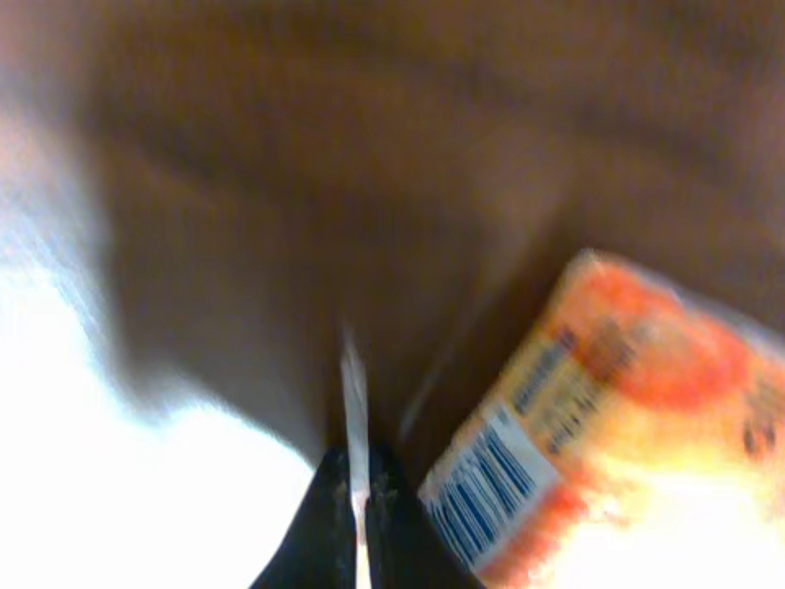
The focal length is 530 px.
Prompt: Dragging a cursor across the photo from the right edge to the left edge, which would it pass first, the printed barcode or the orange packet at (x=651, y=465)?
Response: the orange packet

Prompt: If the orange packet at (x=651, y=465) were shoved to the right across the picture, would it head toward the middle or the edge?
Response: the edge

